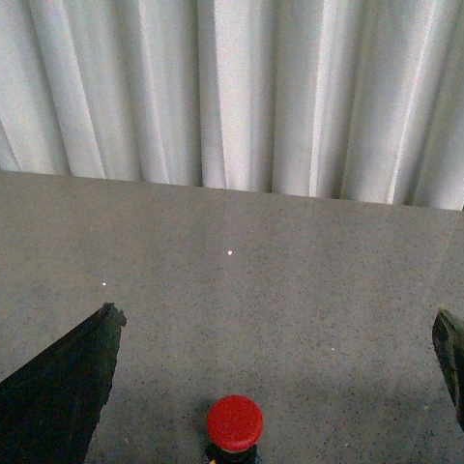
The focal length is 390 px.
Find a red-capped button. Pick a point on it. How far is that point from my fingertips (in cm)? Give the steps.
Where the fingertips would meet: at (272, 318), depth ≈ 10.2 cm
Red-capped button: at (236, 423), depth ≈ 25.1 cm
Forward = object depth - fingertip depth = 25.1 - 10.2 = 14.9 cm
Right of the fingertips ≈ -1.0 cm
Down from the fingertips ≈ 10.1 cm
Total distance = √(forward² + right² + down²) = √(14.9² + (-1.0)² + 10.1²) = 18.0 cm
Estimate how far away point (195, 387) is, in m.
0.360
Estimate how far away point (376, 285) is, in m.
0.489
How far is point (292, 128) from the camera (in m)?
0.627
